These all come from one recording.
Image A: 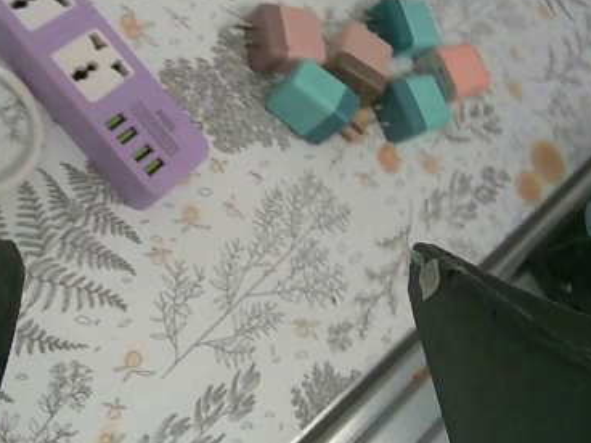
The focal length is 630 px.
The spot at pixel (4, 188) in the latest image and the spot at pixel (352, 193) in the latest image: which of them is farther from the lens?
the spot at pixel (352, 193) in the latest image
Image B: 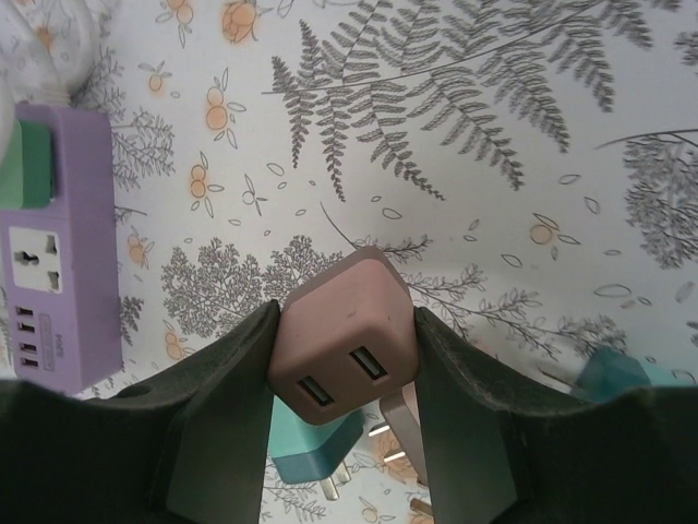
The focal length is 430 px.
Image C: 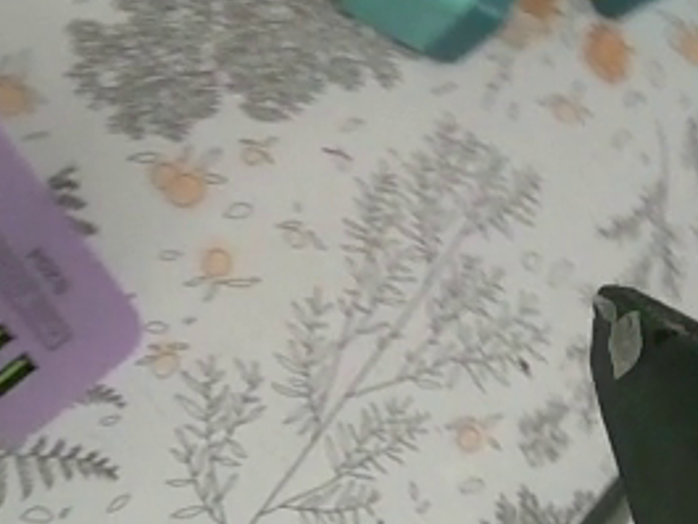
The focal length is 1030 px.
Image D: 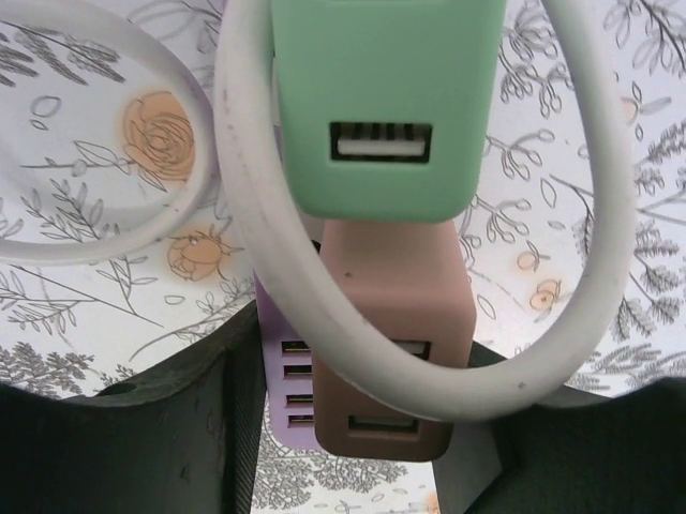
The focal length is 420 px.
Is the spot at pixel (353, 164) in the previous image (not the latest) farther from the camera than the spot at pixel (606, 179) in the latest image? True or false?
true
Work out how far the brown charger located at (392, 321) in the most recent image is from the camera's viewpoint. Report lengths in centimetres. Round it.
8 cm
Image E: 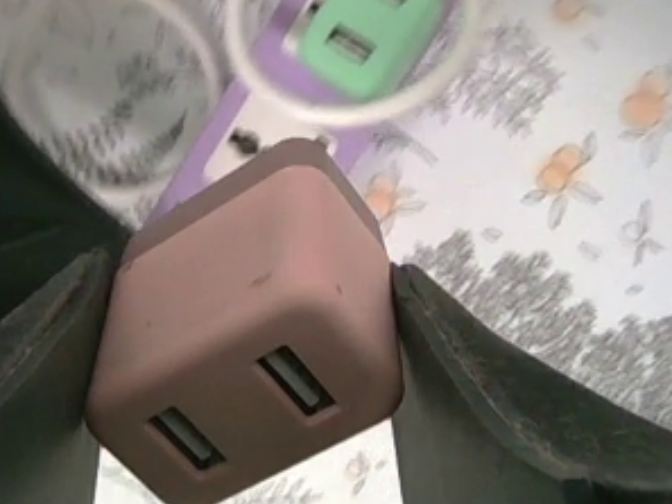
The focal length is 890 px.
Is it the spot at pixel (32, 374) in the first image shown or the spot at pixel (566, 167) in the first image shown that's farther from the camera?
the spot at pixel (566, 167) in the first image shown
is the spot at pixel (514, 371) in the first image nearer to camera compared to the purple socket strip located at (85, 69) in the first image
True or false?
true
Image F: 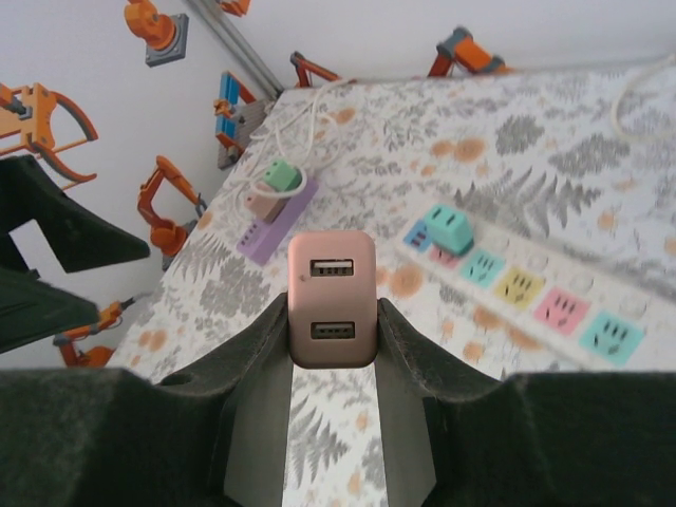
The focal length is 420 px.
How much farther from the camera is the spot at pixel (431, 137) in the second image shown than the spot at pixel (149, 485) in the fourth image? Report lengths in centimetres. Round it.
11 cm
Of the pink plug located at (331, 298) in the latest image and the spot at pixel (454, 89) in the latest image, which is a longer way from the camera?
the spot at pixel (454, 89) in the latest image
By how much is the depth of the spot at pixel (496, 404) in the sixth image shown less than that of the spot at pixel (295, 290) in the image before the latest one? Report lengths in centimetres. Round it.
7 cm
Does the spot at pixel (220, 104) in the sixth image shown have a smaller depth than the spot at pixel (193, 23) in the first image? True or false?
false
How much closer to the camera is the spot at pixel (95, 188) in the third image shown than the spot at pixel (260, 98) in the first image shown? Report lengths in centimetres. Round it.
11 cm
